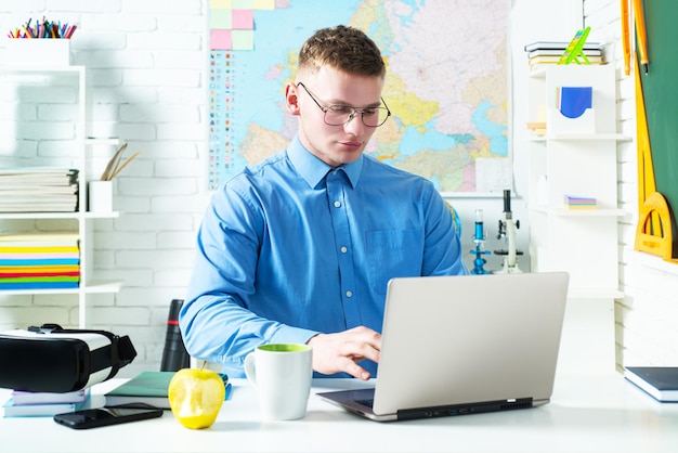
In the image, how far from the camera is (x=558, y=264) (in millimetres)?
3160

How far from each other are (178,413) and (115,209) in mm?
2495

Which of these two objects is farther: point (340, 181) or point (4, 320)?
point (4, 320)

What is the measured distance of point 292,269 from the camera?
1.82 m

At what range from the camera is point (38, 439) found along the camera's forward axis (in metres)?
1.13

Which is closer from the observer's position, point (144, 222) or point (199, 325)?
point (199, 325)

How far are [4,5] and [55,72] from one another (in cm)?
50

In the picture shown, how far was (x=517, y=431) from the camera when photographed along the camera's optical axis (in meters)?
1.18

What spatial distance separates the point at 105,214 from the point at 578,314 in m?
2.01

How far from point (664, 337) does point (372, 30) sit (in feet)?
6.00

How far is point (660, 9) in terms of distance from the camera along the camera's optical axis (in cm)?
261

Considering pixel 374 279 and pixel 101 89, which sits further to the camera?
pixel 101 89

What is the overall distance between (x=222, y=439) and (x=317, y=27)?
2.71m

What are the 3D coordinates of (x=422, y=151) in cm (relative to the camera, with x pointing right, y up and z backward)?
(39, 35, -358)

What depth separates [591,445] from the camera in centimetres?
111

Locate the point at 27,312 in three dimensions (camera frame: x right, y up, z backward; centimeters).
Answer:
(-143, -39, -355)

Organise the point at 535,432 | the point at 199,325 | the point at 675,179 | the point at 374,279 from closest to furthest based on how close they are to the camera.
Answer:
the point at 535,432 < the point at 199,325 < the point at 374,279 < the point at 675,179

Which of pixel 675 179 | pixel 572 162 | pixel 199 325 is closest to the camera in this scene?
pixel 199 325

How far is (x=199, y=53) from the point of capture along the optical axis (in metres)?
3.56

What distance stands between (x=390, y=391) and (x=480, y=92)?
2.59 m

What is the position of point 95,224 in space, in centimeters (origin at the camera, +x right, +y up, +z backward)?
(-112, 1, -355)

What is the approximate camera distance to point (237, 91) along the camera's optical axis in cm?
354

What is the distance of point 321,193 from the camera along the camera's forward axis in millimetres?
1887
